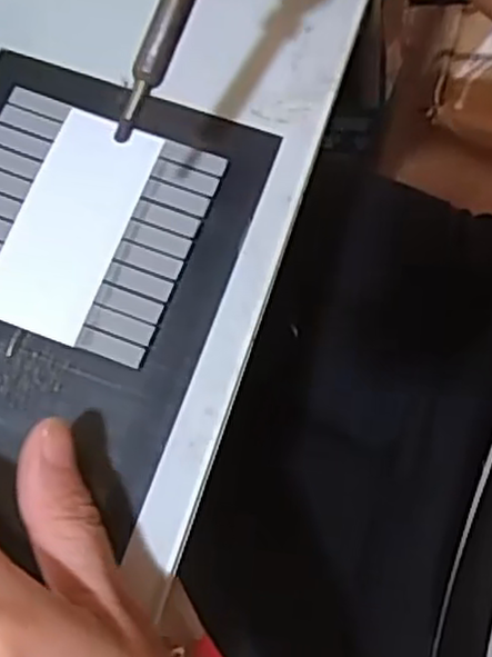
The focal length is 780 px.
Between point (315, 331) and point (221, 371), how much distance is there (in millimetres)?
230

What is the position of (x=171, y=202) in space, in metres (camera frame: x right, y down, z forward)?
(-0.025, -0.041, 0.262)

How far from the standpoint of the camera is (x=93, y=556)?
0.20 m

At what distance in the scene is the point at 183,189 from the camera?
26.4 centimetres

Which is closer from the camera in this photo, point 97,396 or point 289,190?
point 97,396

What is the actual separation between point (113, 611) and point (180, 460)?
5.9 centimetres

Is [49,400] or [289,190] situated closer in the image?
[49,400]

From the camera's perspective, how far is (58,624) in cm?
17.1

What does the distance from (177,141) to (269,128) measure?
0.108ft

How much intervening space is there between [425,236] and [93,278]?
0.28 metres

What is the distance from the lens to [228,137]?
0.28 meters

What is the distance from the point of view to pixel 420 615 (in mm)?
426

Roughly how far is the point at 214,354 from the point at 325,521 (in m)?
0.24

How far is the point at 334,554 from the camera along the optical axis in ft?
1.46

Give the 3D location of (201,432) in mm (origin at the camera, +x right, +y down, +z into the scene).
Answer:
(-14, 33, 241)

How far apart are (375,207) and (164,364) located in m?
0.28

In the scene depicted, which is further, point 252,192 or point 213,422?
point 252,192

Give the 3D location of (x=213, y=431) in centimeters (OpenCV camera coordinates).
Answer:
(-1.0, 3.2, 24.2)

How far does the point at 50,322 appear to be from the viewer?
245mm

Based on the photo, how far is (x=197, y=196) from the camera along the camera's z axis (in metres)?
0.26

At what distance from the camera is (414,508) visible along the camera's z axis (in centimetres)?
45.0
